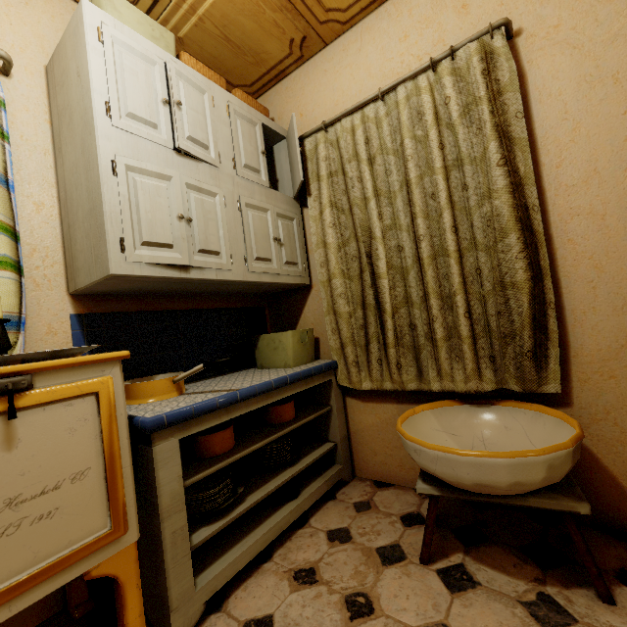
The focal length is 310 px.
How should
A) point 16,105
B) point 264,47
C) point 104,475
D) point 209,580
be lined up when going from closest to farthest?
point 104,475 < point 209,580 < point 16,105 < point 264,47

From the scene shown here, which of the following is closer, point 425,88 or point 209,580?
point 209,580

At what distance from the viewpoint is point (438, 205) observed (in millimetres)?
1655

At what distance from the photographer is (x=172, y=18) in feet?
5.96

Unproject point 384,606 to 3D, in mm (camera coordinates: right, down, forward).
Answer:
(262, 1083, 1157)

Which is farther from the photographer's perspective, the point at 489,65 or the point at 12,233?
the point at 489,65

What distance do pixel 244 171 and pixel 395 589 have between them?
2.14 m

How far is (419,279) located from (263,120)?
57.2 inches

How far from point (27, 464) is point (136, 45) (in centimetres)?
170

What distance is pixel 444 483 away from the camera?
130cm

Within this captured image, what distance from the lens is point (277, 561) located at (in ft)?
4.75

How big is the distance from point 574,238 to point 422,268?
0.66 meters

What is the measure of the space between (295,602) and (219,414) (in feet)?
2.55

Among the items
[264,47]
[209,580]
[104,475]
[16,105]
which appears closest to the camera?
[104,475]

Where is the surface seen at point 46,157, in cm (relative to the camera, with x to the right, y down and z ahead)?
(-126, -74, 148)

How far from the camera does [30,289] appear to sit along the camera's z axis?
54.3 inches

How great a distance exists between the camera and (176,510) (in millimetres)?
1146

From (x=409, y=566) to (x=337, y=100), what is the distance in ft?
8.61

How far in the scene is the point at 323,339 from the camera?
225cm

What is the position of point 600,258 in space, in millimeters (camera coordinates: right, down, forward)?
(1255, -242, 1373)

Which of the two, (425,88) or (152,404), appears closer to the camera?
(152,404)

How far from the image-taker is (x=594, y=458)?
142 centimetres

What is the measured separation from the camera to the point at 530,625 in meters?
1.03
